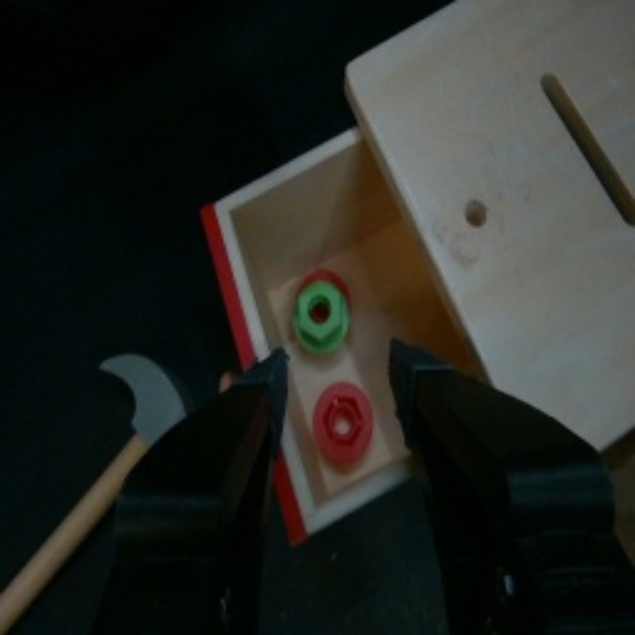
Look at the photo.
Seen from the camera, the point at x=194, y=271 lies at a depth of 235 mm.
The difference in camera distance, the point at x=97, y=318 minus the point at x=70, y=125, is -35 mm.
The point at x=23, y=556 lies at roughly 202 mm from the camera.
